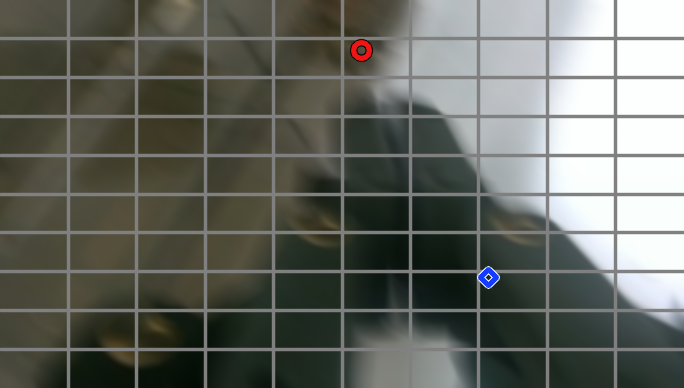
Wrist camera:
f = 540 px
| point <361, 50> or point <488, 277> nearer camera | Point <488, 277>. |
